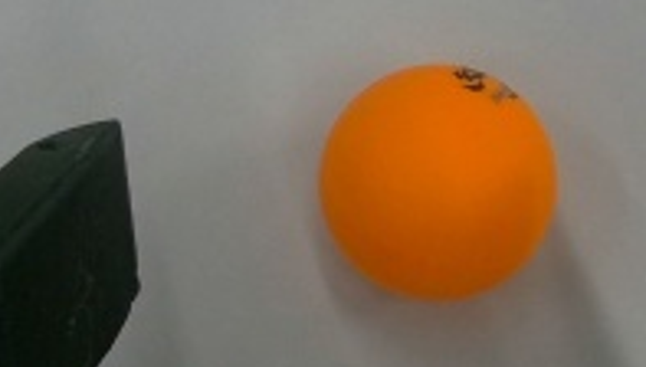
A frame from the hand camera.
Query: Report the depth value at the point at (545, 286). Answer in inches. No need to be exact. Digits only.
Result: 5
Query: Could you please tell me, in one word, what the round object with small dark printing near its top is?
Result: Ball
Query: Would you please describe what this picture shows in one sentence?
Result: An orange ball with small dark markings rests on a plain light grey surface, with a dark gripper finger reaching in from the left edge.
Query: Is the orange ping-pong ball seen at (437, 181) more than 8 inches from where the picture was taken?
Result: No
